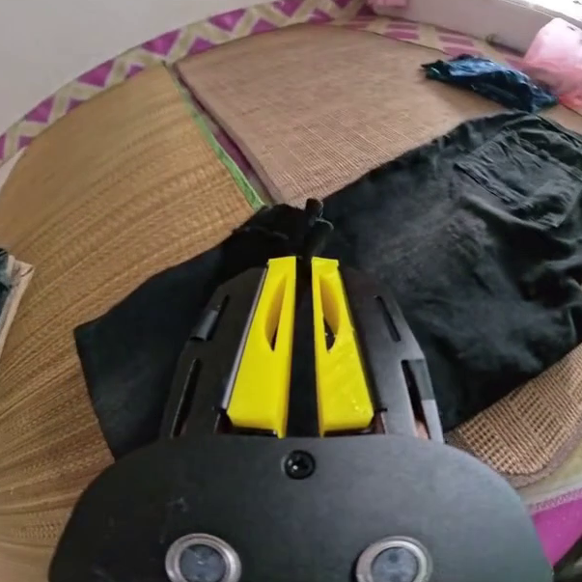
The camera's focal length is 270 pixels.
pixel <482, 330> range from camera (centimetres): 22.4
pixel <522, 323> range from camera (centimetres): 21.3
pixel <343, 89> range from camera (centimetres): 54.3
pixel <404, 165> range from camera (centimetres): 33.5
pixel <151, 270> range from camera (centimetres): 33.0
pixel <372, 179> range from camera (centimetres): 33.5
